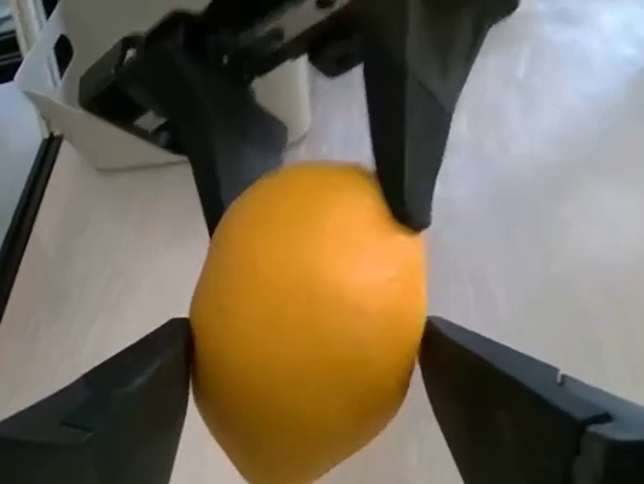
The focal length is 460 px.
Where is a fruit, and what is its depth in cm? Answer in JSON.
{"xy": [307, 313], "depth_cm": 8.9}
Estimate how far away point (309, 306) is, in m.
0.089
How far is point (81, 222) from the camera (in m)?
0.335
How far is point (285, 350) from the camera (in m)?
0.088
